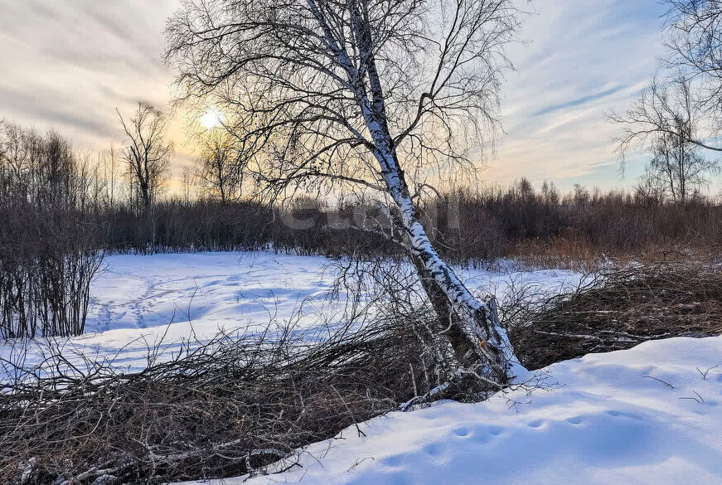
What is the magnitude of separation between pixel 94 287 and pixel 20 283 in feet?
14.7

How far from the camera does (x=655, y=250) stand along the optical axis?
37.3 feet

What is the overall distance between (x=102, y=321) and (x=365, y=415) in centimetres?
738

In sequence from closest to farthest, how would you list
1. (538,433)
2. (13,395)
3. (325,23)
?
(538,433), (13,395), (325,23)

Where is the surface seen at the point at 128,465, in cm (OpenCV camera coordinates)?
(-148, 142, 291)

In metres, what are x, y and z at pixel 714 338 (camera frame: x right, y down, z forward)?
(3.25, 0.88, 4.06)

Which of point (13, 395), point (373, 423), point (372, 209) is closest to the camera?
point (373, 423)

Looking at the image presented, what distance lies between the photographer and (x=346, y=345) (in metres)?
4.89

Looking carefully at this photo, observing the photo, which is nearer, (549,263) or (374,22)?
(374,22)

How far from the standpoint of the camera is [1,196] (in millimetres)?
7641

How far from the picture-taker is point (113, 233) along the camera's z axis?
23.5 meters

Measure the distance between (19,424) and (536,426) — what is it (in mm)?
3778

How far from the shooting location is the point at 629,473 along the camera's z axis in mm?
2225

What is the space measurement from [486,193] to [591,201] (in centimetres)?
788

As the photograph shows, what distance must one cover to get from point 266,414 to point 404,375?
131 centimetres

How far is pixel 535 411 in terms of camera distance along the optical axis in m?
2.99

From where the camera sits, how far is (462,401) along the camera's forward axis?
3630mm

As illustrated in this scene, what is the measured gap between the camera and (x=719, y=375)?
332 cm

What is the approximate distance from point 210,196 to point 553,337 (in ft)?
15.4

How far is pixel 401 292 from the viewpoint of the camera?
5510mm

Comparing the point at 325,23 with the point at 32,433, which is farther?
the point at 325,23

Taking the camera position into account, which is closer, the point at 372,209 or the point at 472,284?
the point at 372,209

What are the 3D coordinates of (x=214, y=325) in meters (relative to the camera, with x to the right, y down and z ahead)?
(-2.49, 1.41, 7.69)
